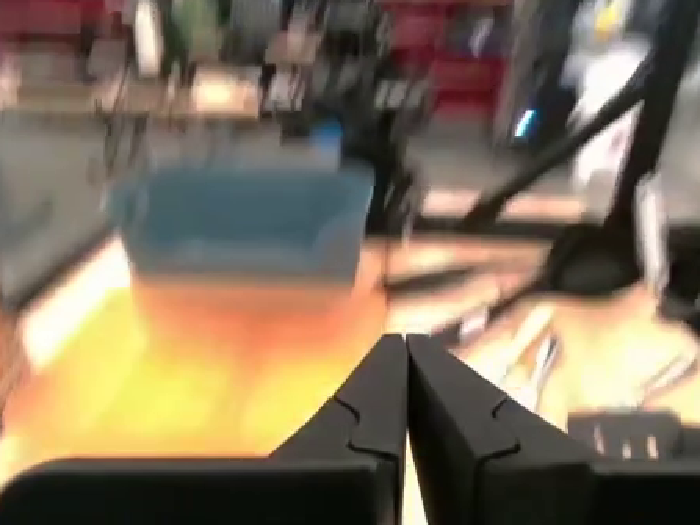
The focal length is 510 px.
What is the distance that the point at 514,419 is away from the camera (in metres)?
0.067

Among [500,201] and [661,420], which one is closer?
[661,420]

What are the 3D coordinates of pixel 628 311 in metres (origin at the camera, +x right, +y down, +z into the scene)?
(0.327, 0.057, 0.585)

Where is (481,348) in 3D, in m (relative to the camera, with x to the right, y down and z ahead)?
(0.135, 0.088, 0.514)

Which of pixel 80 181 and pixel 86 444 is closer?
pixel 86 444

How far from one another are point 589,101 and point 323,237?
376.0cm

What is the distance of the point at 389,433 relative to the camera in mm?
64

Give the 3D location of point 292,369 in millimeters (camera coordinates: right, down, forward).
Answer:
(-54, 100, 475)

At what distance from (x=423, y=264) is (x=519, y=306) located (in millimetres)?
141

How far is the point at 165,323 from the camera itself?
1.651ft

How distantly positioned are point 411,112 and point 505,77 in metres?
3.508

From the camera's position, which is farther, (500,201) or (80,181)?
(80,181)

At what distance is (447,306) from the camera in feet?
1.919

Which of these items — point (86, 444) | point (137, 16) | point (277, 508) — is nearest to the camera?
point (277, 508)

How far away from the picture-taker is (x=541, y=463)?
54 millimetres

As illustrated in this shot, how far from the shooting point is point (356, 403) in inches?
2.87

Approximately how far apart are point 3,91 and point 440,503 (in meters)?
2.548

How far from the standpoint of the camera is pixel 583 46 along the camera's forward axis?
3.536 metres

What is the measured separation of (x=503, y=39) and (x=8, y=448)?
152.94 inches

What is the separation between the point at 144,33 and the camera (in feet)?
8.491

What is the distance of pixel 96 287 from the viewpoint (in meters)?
0.601

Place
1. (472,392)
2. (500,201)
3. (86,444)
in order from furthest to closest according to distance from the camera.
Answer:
(500,201) → (86,444) → (472,392)

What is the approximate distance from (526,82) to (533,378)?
3.660 m
